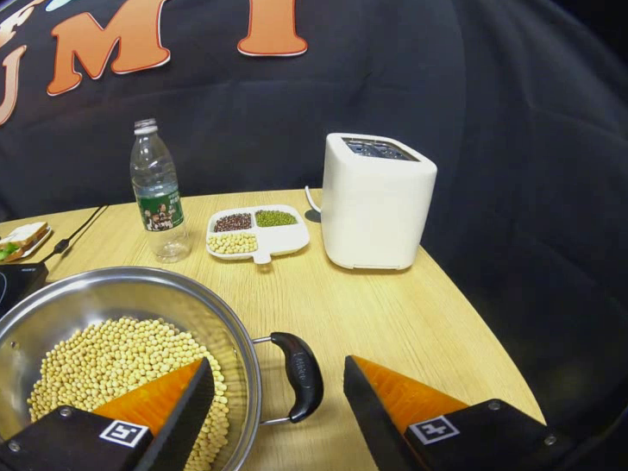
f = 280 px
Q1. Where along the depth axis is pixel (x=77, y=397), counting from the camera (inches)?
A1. 5.1in

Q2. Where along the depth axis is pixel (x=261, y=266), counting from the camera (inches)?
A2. 14.3in

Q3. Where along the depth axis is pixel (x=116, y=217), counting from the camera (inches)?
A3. 18.5in

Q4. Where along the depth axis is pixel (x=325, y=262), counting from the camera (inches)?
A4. 14.9in

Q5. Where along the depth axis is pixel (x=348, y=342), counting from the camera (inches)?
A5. 10.2in

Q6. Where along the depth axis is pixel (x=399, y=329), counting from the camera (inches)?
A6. 10.9in

